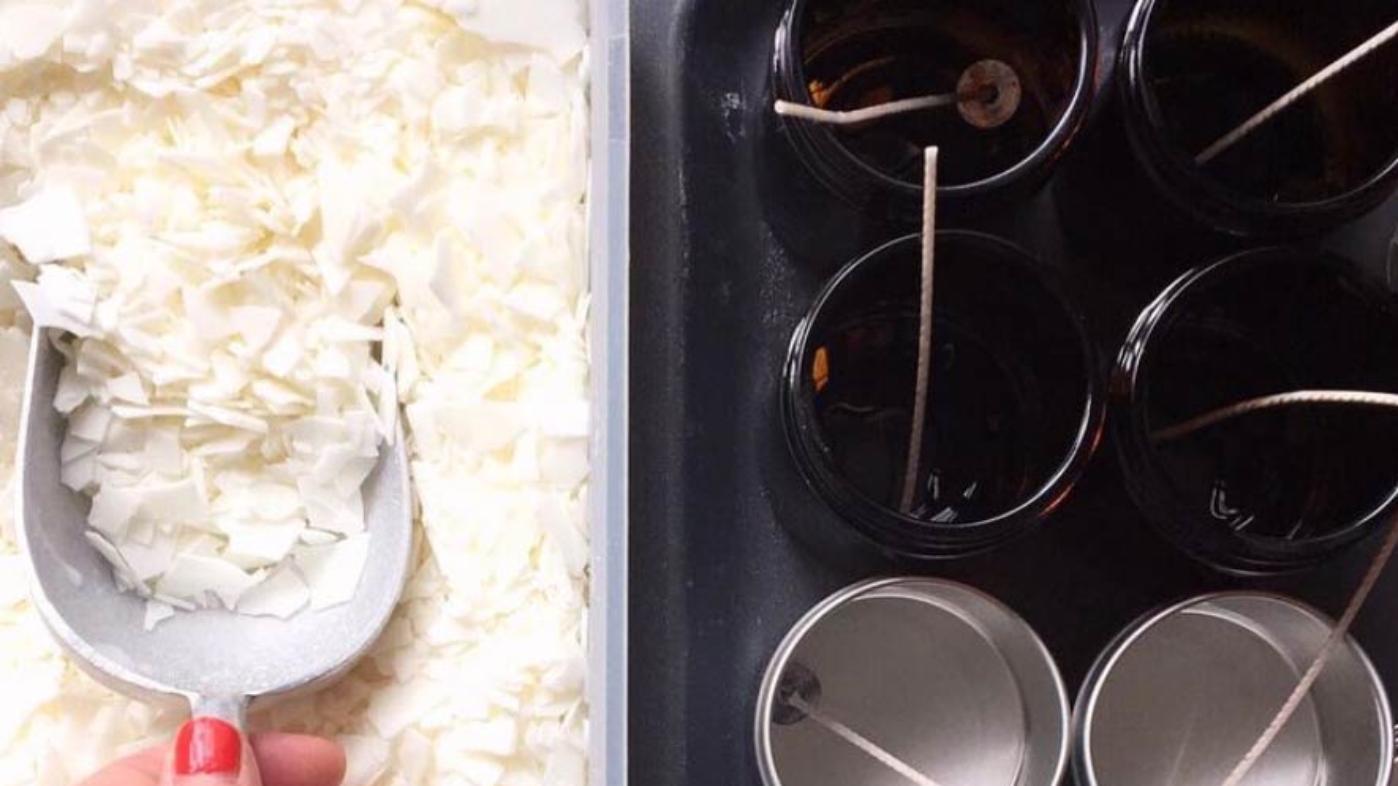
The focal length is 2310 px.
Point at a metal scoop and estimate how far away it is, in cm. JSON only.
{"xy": [192, 639], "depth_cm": 53.9}
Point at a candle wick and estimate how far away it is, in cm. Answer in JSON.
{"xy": [922, 321], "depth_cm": 52.3}
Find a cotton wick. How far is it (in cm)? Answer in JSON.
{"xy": [1319, 660], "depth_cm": 54.8}
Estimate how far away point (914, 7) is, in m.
0.555
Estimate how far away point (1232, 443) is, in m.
0.565
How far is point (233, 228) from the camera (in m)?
0.540
